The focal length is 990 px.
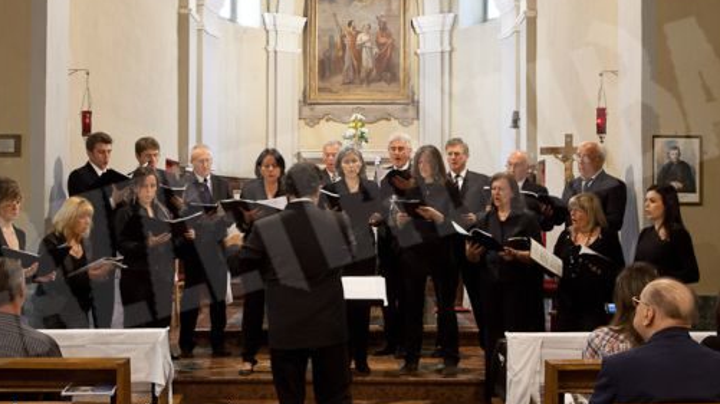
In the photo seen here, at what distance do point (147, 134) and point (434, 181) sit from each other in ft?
17.4

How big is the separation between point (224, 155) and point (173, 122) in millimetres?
3404

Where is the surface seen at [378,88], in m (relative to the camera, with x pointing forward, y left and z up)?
(17.50, -0.33, 2.00)

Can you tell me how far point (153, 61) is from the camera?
11315 millimetres

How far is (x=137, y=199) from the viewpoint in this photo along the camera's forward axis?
636 centimetres

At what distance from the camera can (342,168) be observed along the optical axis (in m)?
6.68

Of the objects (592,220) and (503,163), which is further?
(503,163)

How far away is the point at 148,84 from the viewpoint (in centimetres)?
1111

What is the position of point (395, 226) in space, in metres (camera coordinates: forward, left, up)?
(6.57, -0.24, -0.16)

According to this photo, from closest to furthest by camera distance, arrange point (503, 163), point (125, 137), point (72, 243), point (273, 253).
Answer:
point (273, 253), point (72, 243), point (125, 137), point (503, 163)

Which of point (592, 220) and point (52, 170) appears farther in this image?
point (52, 170)

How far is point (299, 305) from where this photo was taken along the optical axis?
458cm

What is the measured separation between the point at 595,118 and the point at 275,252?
18.1 feet

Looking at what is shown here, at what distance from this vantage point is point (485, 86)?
651 inches

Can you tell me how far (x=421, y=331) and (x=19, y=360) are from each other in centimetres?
330

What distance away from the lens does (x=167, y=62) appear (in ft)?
40.4

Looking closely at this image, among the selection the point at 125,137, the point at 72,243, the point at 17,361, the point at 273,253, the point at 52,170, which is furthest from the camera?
the point at 125,137

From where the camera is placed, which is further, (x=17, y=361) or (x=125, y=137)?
(x=125, y=137)

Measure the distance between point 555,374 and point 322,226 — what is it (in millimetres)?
1293

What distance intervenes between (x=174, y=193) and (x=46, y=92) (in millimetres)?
1266

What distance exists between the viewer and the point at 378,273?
23.7 feet

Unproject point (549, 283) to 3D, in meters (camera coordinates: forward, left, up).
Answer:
(7.61, -1.44, -0.62)

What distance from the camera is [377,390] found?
650 cm
